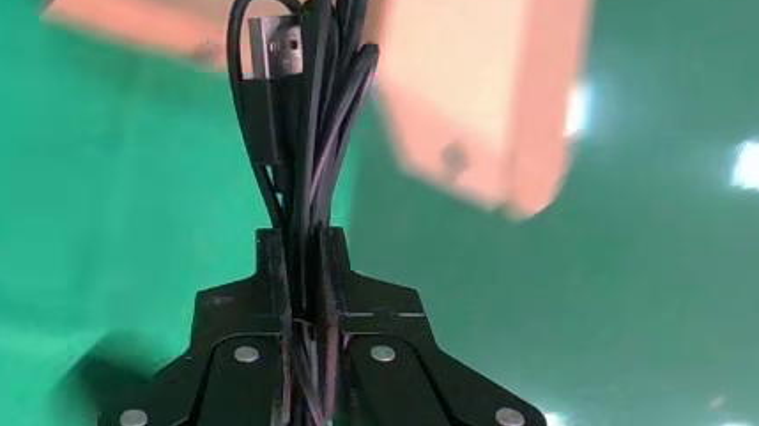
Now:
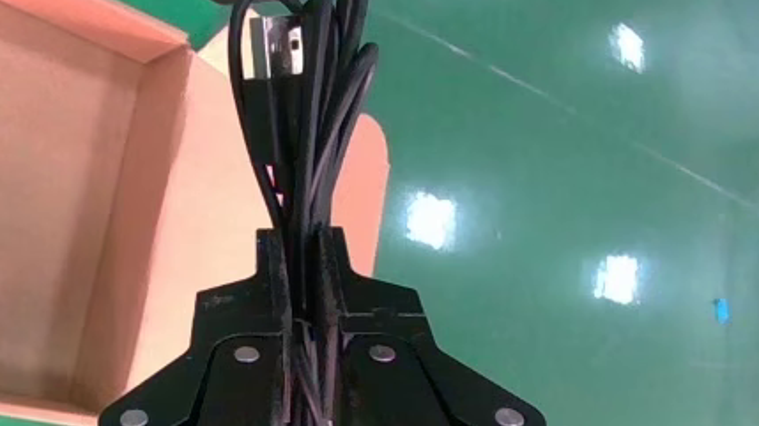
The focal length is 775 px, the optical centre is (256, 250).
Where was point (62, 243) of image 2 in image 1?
out of view
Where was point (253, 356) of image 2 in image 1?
on the gripper
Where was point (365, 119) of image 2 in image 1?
out of view
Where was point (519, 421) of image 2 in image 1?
on the gripper
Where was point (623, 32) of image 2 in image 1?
out of view
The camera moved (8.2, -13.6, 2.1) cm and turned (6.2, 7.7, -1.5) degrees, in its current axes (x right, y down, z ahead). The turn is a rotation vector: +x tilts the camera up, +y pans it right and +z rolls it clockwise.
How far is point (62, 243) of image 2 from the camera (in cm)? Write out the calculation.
Same point in image 1: out of view, so can't triangulate
Estimated depth ≈ 45.4 cm
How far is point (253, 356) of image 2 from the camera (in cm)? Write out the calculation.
Same point in image 1: it moves with the camera, so can't triangulate
Estimated depth ≈ 11.6 cm
